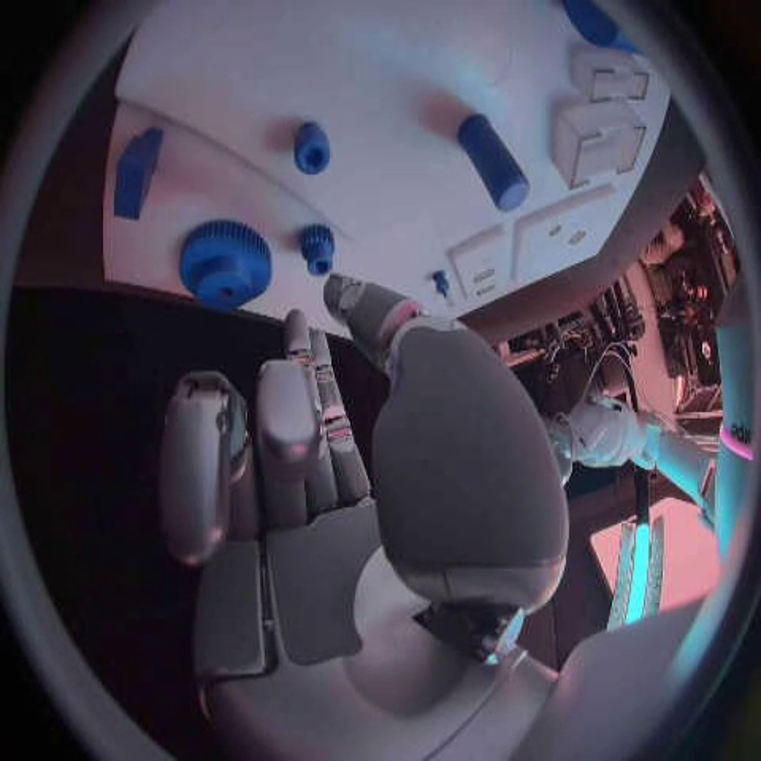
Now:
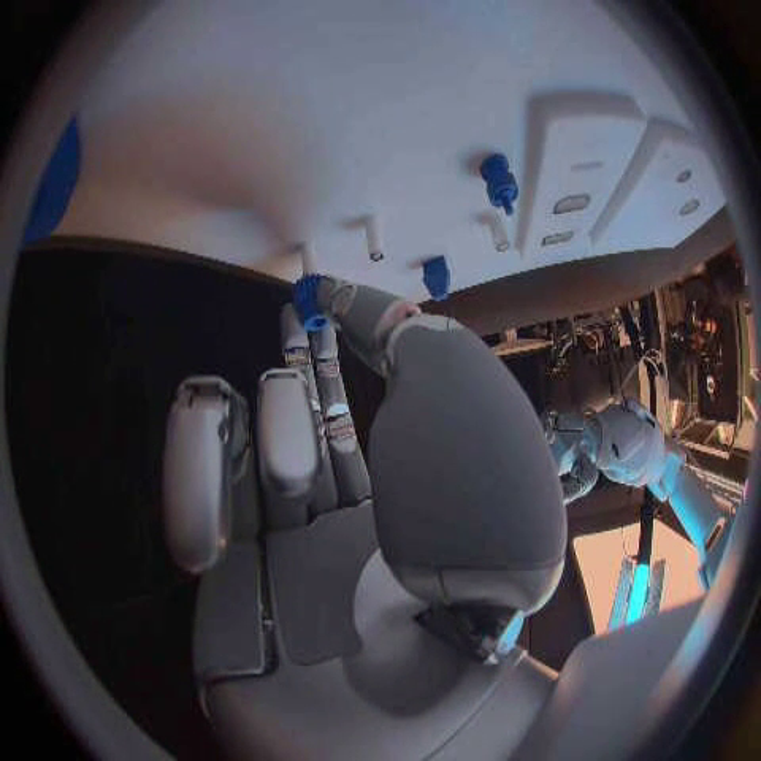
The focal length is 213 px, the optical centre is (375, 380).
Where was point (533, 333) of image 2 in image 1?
[525, 345]
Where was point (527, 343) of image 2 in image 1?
[520, 356]
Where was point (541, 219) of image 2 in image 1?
[471, 285]
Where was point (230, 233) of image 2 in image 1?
[316, 315]
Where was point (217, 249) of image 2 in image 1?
[306, 322]
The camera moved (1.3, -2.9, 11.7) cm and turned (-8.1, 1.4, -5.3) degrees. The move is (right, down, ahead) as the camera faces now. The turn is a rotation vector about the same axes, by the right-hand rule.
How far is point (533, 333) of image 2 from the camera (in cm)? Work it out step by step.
In image 1: (525, 345)
Lens distortion: too large to triangulate
Depth ≈ 122.9 cm
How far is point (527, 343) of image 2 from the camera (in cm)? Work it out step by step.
In image 1: (520, 356)
Lens distortion: too large to triangulate
Depth ≈ 120.4 cm
